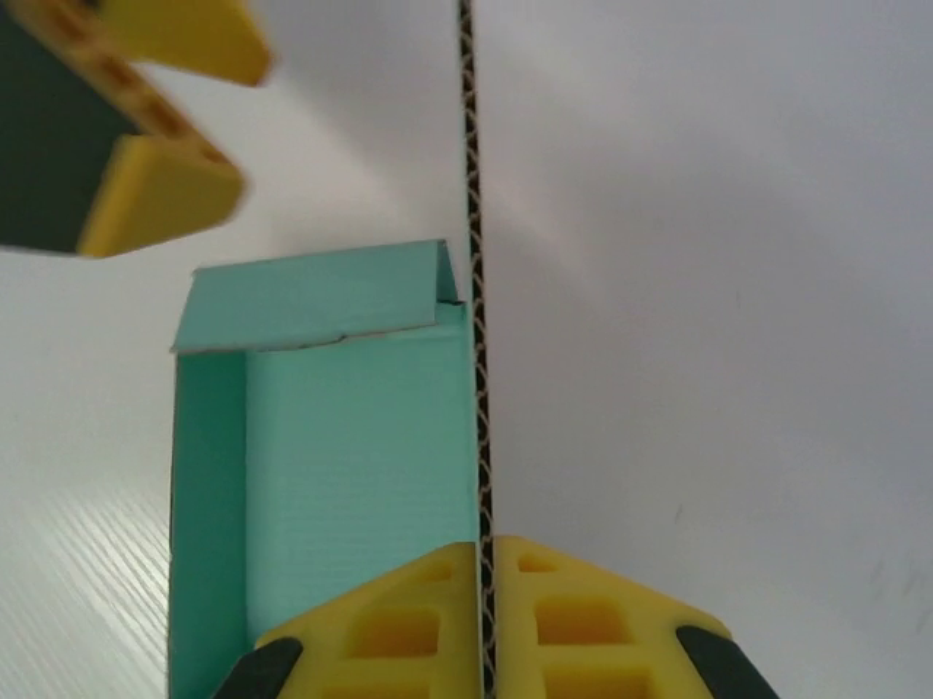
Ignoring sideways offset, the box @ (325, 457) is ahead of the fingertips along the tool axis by 13 cm.
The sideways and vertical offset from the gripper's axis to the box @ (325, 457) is 6 cm left and 8 cm down.
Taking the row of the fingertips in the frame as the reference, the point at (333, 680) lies below it.
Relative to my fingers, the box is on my left.
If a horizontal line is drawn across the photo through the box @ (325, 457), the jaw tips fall below it.
